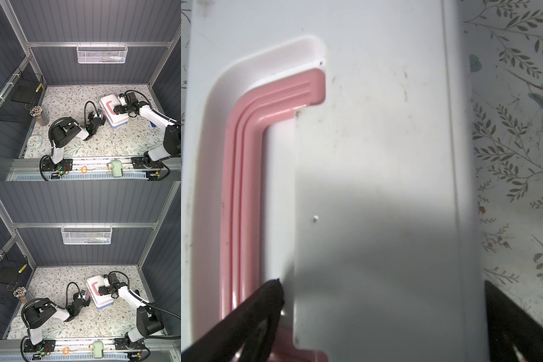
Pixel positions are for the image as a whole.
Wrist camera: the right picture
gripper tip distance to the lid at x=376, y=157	2 in
